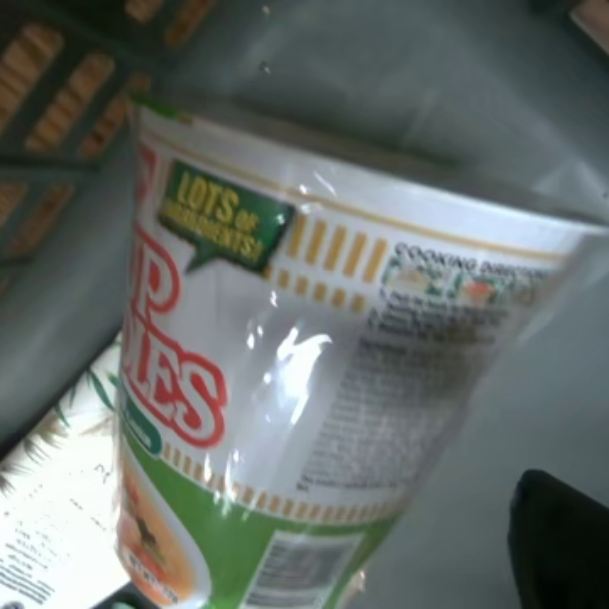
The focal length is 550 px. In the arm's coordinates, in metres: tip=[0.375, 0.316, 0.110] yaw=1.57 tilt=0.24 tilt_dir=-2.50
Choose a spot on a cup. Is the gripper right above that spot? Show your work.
Cup: pixel (334, 340)
Where the gripper would land: (233, 482)
Gap right in the picture: about 0.017 m
Gap up in the picture: about 0.030 m
Picture right, in the arm's axes = (cos(yaw), sin(yaw)) = (cos(1.57), sin(1.57)) = (0.001, 1.000)
Picture up, in the arm's axes = (-sin(yaw), cos(yaw)) = (-1.000, 0.001)
Move = gap right * picture right + gap up * picture up = 0.017 * (0.001, 1.000) + 0.030 * (-1.000, 0.001) = (-0.030, 0.017) m
New position = tip + move = (0.375, 0.316) + (-0.030, 0.017) = (0.345, 0.333) m
Length of the move = sqrt((-0.030)^2 + 0.017^2) = 0.034 m
Lined up (within 0.02 m)? 0.034 >= 0.02, so no
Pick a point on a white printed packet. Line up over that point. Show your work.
White printed packet: pixel (48, 510)
Where the gripper would land: (233, 482)
Gap right in the picture: about -0.069 m
Gap up in the picture: about -0.055 m
Picture right, in the arm's axes = (cos(yaw), sin(yaw)) = (cos(1.57), sin(1.57)) = (0.001, 1.000)
Picture up, in the arm's axes = (-sin(yaw), cos(yaw)) = (-1.000, 0.001)
Move = gap right * picture right + gap up * picture up = -0.069 * (0.001, 1.000) + (-0.055) * (-1.000, 0.001) = (0.055, -0.069) m
New position = tip + move = (0.375, 0.316) + (0.055, -0.069) = (0.430, 0.247) m
Length of the move = sqrt(0.055^2 + (-0.069)^2) = 0.088 m
Lined up before moving (within 0.02 m)? 0.088 >= 0.02, so no
